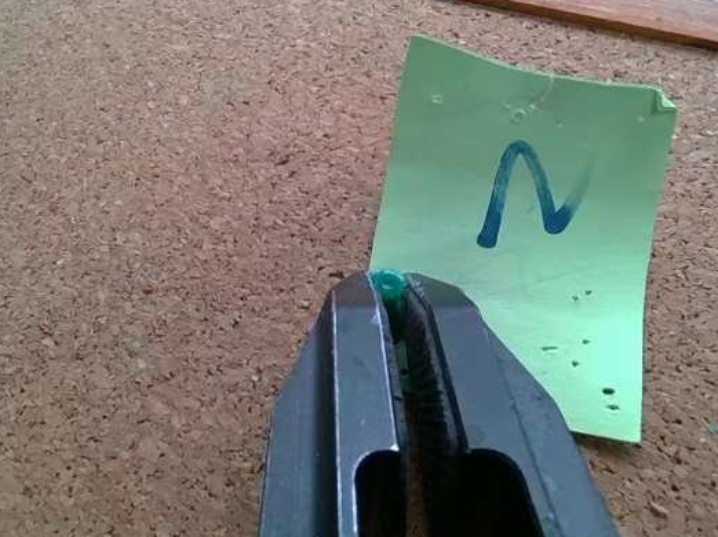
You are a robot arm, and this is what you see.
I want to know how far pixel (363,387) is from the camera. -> It's about 6.5 centimetres away.
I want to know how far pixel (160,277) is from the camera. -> It's about 11.2 centimetres away.
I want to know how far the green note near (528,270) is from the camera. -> It's about 11.0 centimetres away.
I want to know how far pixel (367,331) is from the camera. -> It's about 7.4 centimetres away.
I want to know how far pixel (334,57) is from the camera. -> It's about 14.7 centimetres away.
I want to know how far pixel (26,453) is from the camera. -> It's about 9.3 centimetres away.
